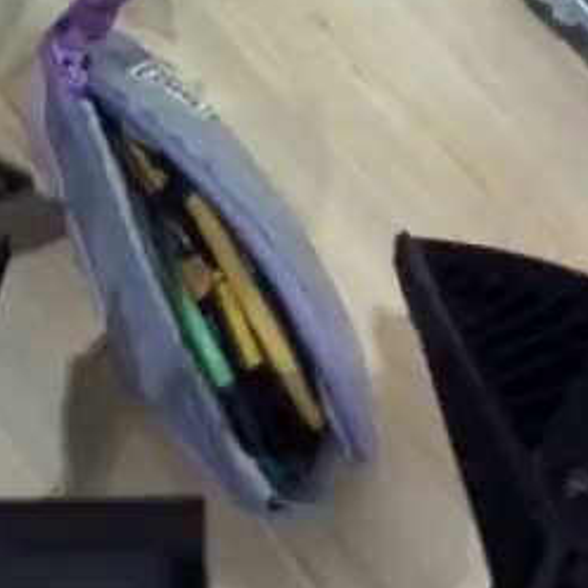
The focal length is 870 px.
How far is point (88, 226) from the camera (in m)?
0.36
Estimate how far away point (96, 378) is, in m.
0.39
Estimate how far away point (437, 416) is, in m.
0.38
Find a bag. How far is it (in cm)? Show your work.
Position in the image: (226, 321)
Opposite edges: (55, 25), (319, 489)
Size in the image = sqrt((319 - 55)^2 + (489 - 25)^2) = 534 px
Actual size: about 20.5 cm
Distance from the camera = focal length * actual size / size in the image = 870 * 20.5 / 534 = 33.4 cm
